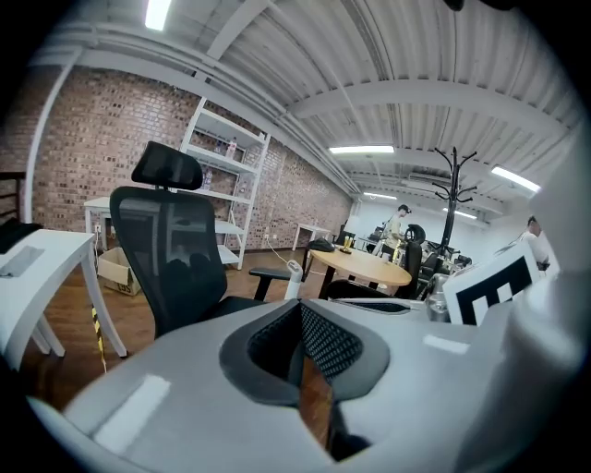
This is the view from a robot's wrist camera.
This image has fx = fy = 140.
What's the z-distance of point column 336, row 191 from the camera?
489.2 centimeters

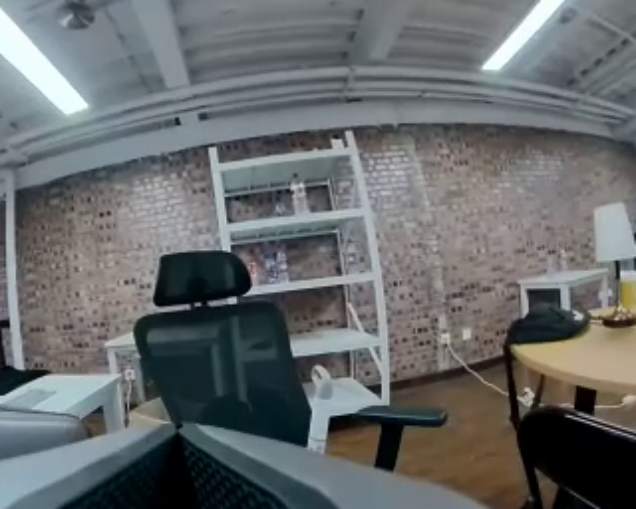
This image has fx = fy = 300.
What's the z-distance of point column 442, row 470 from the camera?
140.4 centimeters

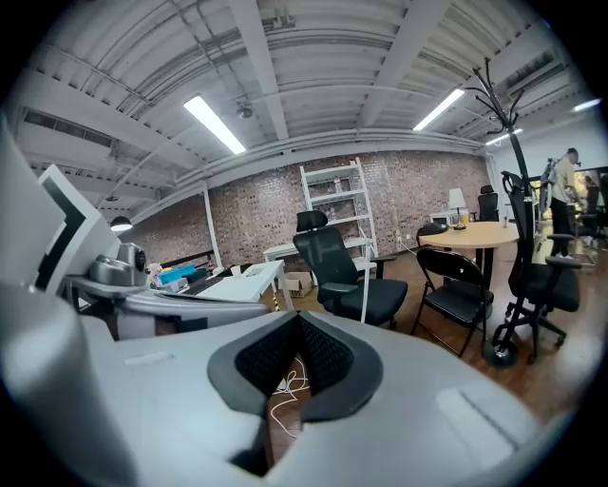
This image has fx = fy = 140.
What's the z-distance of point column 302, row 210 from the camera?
280.0 centimeters

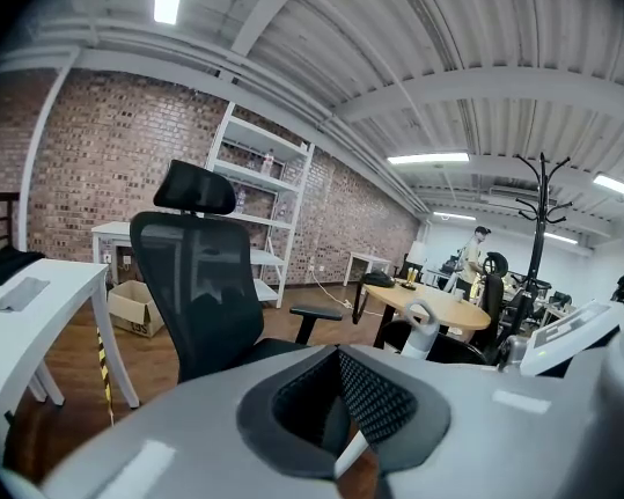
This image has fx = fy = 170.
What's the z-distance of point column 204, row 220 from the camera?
62.0 centimeters

